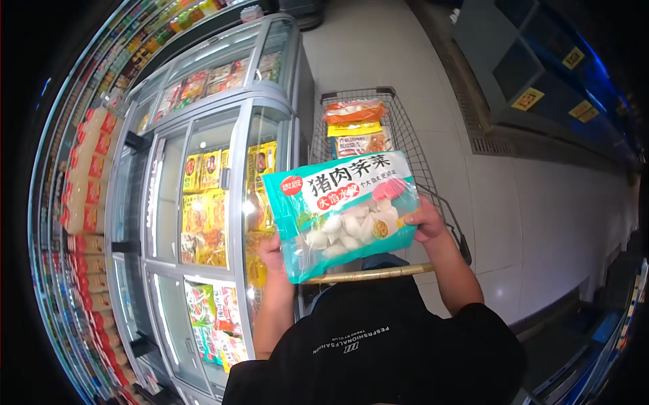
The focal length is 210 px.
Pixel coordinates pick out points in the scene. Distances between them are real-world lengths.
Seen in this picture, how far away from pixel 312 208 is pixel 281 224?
6.7 centimetres

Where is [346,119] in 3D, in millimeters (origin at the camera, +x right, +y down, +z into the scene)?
(31, -396, 851)

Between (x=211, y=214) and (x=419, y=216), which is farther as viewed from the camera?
(x=211, y=214)

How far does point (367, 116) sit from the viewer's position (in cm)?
81.1

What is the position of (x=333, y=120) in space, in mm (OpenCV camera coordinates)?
(-26, -393, 849)

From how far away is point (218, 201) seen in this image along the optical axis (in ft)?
3.094

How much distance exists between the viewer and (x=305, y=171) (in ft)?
1.252

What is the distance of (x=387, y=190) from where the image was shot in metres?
0.366

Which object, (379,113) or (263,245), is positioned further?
(379,113)

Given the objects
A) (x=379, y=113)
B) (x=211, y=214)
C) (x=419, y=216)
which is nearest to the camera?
(x=419, y=216)

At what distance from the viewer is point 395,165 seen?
0.371 meters

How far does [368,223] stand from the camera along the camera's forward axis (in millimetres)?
369

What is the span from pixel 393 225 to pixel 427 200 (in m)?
0.088

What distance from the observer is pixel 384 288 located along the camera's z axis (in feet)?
1.796

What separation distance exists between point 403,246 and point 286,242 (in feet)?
0.725

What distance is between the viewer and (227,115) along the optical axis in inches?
29.28

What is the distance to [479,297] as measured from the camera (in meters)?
0.350

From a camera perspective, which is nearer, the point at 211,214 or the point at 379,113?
the point at 379,113

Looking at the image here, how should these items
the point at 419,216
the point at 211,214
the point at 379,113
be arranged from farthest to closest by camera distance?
the point at 211,214, the point at 379,113, the point at 419,216

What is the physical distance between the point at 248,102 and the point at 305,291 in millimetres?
1509

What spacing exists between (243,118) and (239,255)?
0.530 m

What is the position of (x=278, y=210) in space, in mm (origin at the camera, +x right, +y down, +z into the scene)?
(-115, 2, 380)

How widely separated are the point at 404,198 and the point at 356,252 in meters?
0.131
